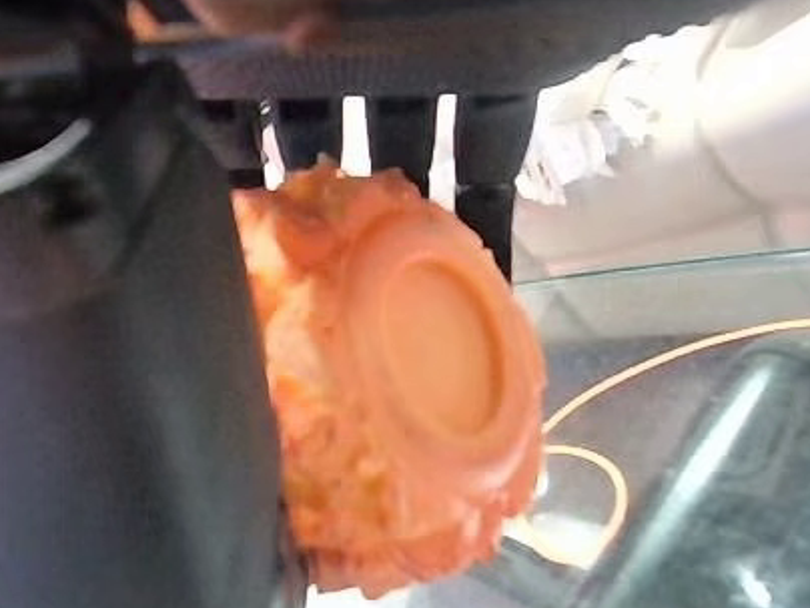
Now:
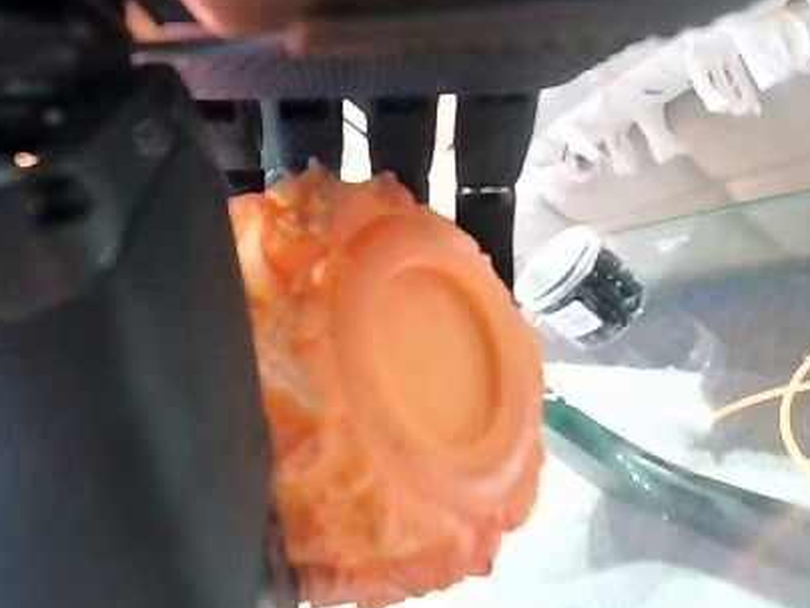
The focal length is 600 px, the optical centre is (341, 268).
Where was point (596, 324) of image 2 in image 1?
hidden
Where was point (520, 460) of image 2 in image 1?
on the gripper
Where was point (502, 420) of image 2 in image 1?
on the gripper
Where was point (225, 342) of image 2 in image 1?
on the gripper
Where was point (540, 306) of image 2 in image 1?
hidden
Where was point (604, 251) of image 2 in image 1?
hidden
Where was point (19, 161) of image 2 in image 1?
on the gripper
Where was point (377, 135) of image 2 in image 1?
on the gripper
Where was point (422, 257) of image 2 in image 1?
moved
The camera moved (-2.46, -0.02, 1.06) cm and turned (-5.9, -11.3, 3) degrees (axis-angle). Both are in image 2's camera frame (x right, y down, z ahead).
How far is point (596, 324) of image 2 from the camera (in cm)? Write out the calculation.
Match in image 1: hidden, so can't triangulate
Depth ≈ 39.9 cm
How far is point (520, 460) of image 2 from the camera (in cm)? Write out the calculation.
Match in image 1: it moves with the camera, so can't triangulate
Depth ≈ 10.0 cm
